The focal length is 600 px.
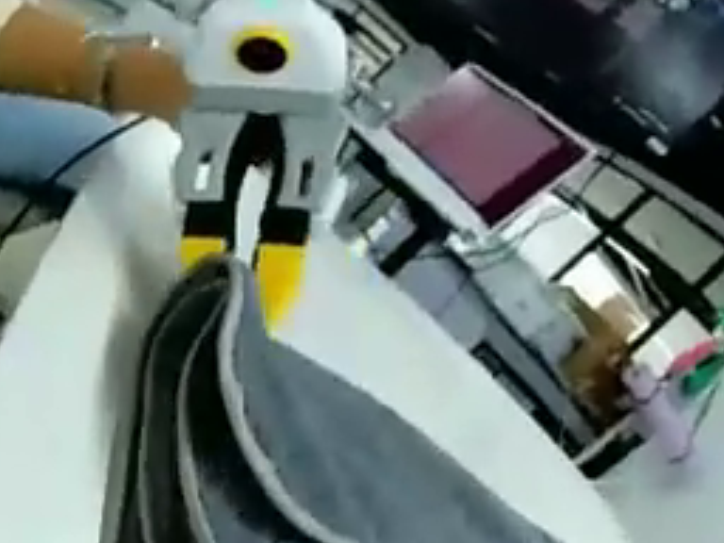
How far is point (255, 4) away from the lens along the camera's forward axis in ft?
0.848

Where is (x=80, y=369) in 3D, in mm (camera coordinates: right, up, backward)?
(-93, -30, -182)

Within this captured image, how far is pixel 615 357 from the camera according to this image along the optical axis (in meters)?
2.840

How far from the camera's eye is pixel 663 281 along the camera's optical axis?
165.76 inches

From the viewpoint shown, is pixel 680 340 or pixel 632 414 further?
pixel 680 340

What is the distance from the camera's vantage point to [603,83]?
85.4 cm

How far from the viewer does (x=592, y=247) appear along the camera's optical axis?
4807 millimetres

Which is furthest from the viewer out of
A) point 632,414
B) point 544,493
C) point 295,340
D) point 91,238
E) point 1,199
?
point 632,414

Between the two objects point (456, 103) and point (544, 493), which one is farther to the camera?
point (456, 103)

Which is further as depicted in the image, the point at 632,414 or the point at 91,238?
the point at 632,414

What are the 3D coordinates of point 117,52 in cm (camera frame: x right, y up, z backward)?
(-16.9, 17.9, -41.3)

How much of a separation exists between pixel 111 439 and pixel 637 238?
501.7 cm

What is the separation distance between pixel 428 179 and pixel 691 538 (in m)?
2.357

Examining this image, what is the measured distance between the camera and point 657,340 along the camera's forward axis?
383.8 cm

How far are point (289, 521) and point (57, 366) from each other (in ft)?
0.304

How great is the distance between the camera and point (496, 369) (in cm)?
250.7

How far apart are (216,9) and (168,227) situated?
145 mm

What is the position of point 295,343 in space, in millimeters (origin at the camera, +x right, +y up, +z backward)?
(-39, -43, -352)

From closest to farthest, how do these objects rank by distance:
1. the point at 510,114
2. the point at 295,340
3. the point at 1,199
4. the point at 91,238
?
the point at 91,238
the point at 295,340
the point at 1,199
the point at 510,114

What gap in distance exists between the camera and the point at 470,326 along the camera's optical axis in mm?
2446

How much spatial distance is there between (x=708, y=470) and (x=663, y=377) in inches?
21.17

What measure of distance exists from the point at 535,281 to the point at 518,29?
1.604 meters

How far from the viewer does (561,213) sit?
17.333 feet
